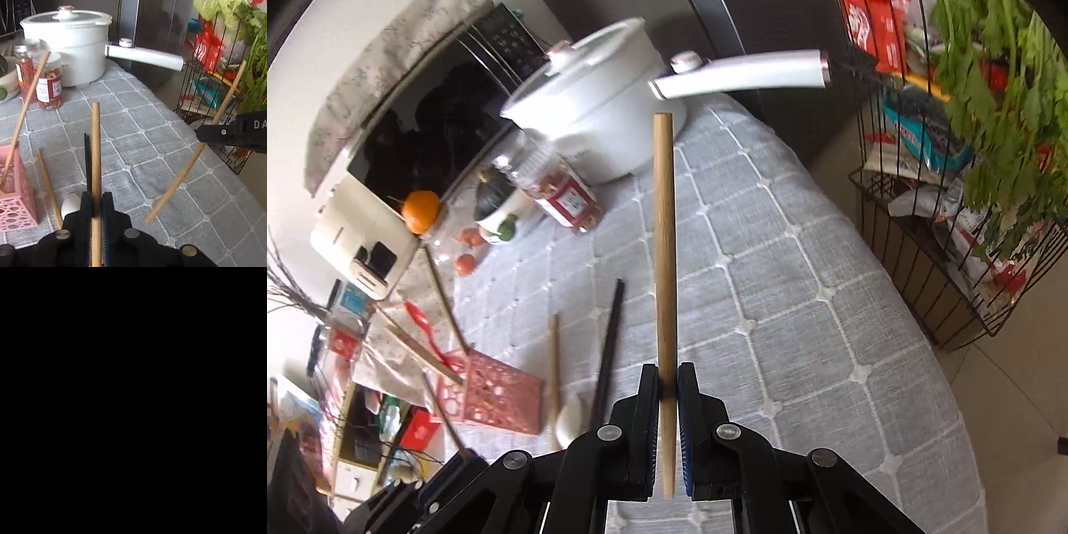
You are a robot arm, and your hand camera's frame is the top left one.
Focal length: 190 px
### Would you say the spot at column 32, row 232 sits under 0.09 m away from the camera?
no

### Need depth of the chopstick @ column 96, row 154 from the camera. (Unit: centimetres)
about 13.9 cm

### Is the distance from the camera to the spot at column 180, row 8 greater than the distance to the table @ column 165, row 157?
yes

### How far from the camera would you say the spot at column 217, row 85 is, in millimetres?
about 447 mm

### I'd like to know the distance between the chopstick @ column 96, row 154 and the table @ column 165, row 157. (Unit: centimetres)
about 22.1 cm

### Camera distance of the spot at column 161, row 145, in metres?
about 0.359 m

